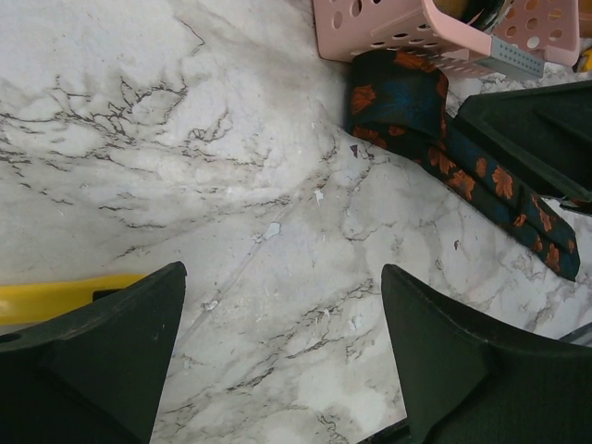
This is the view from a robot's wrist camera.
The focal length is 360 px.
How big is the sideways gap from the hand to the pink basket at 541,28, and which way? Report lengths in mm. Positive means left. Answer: -206
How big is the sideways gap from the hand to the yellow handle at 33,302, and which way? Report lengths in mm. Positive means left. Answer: 94
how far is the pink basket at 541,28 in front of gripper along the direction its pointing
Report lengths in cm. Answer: 23.2
